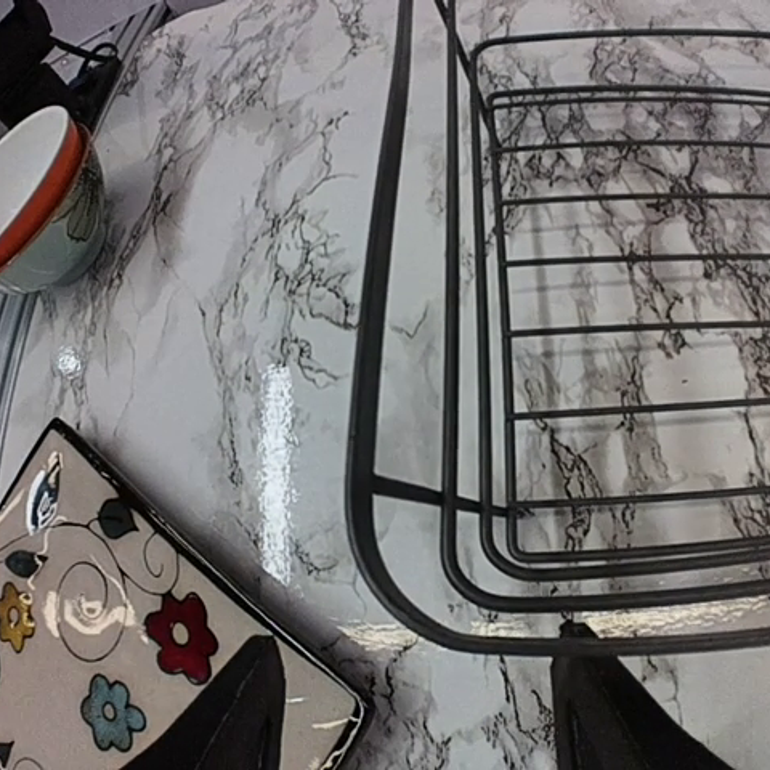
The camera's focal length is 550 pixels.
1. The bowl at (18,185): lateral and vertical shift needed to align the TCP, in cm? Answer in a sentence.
You point straight at the bowl at (18,185) after moving 23.0 cm to the left and 7.7 cm up.
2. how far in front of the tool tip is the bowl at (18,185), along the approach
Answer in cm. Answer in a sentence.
Depth-wise, along the approach, the bowl at (18,185) lies in front of the fingers by 22.0 cm.
